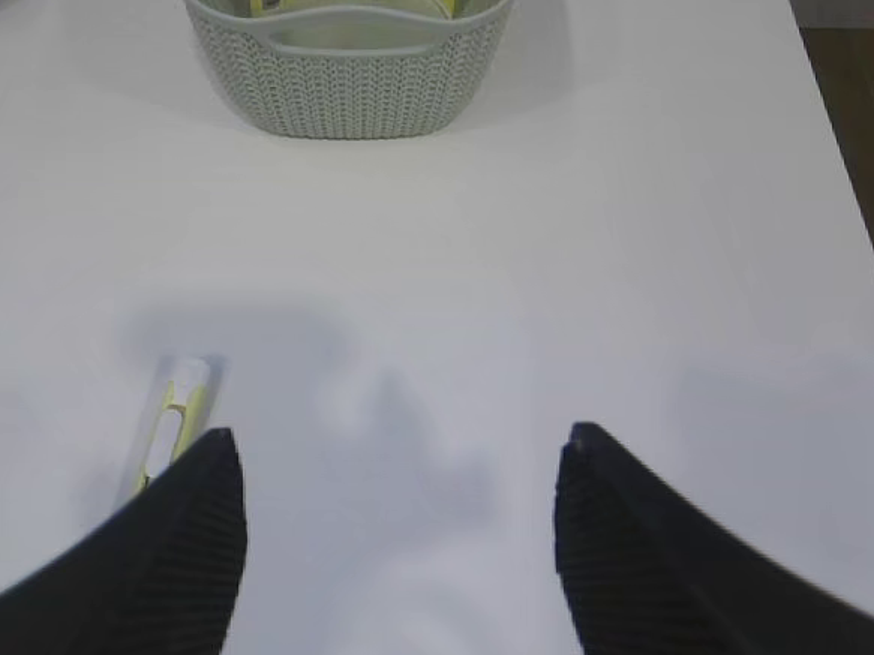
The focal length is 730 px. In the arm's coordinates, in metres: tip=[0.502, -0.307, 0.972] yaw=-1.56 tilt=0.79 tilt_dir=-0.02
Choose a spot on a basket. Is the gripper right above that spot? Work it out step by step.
Basket: pixel (297, 87)
Spot straight below the gripper: (374, 524)
Offset right in the picture ~ -0.035 m
Offset up in the picture ~ 0.189 m
Picture right, in the arm's axes = (cos(yaw), sin(yaw)) = (cos(-1.56), sin(-1.56)) = (0.011, -1.000)
Picture up, in the arm's axes = (-sin(yaw), cos(yaw)) = (1.000, 0.011)
Move = offset right * picture right + offset up * picture up = -0.035 * (0.011, -1.000) + 0.189 * (1.000, 0.011) = (0.189, 0.037) m
Target = tip + move = (0.502, -0.307) + (0.189, 0.037) = (0.691, -0.270) m
Length of the move = sqrt(0.189**2 + 0.037**2) = 0.193 m
Lined up (within 0.02 m)? 0.193 >= 0.02, so no
